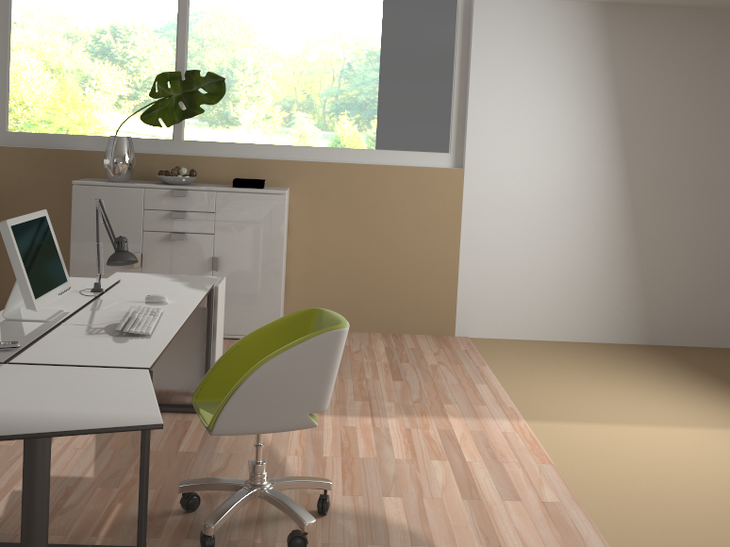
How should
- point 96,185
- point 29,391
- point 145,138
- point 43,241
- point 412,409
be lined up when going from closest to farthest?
point 29,391 < point 43,241 < point 412,409 < point 96,185 < point 145,138

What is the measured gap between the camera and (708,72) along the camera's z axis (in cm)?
628

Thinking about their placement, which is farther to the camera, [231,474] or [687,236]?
[687,236]

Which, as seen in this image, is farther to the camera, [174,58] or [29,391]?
[174,58]

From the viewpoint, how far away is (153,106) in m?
6.01

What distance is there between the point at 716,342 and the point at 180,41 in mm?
4790

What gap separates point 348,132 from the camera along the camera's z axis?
635 cm

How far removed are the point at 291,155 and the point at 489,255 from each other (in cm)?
171

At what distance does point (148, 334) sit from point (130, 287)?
1.02 meters

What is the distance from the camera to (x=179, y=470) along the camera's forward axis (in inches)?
151

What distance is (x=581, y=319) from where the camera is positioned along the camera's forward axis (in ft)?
21.6

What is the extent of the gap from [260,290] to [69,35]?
244 centimetres

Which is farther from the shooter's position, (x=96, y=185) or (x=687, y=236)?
(x=687, y=236)

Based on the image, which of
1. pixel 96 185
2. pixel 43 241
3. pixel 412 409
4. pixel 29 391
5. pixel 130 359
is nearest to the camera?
pixel 29 391

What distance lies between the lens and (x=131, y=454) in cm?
398

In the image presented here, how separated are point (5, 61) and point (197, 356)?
315 cm

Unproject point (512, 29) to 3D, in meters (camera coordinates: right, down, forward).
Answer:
(1.13, -1.85, 6.16)

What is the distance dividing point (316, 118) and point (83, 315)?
314 centimetres

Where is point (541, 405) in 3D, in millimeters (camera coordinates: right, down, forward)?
(1039, 764, 5009)

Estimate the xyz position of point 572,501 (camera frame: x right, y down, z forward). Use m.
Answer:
(0.90, 0.97, 3.73)

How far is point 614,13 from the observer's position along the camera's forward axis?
618 cm

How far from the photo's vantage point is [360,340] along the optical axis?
6258 millimetres

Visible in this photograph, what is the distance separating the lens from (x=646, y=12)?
618 cm
